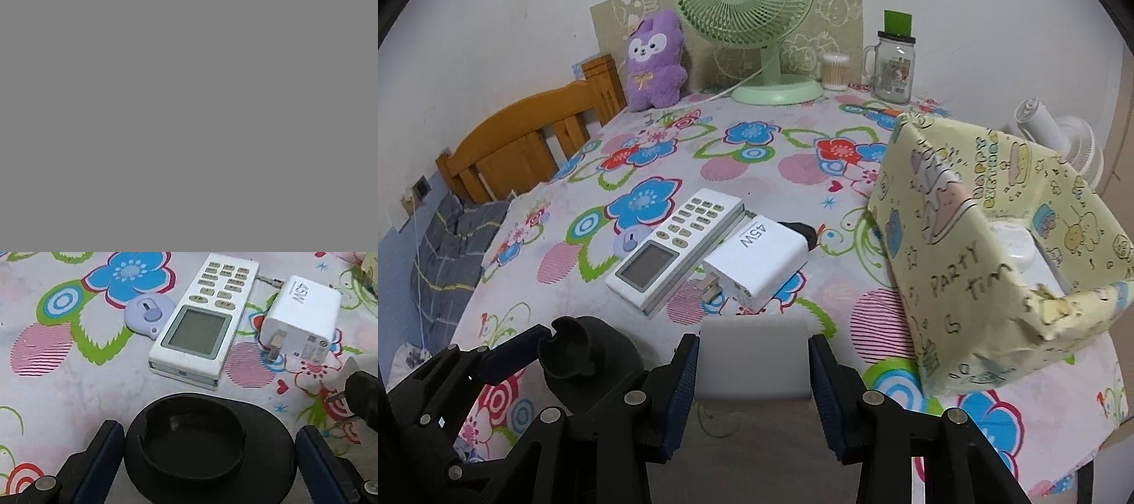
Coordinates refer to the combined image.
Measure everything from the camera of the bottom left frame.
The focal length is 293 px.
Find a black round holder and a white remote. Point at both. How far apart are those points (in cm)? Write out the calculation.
Black round holder: pixel (210, 466), depth ≈ 10.5 cm
White remote: pixel (206, 317), depth ≈ 19.0 cm
Offset across the image ≈ 6.5 cm
Depth offset = 19.0 - 10.5 = 8.5 cm
Straight-line distance = √(offset across the image² + depth offset²) = √(6.5² + 8.5²) = 10.7 cm
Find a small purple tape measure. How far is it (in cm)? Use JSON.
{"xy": [150, 314], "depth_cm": 20.3}
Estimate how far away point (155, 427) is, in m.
0.11
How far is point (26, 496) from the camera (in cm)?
6.4
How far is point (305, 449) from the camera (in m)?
0.10
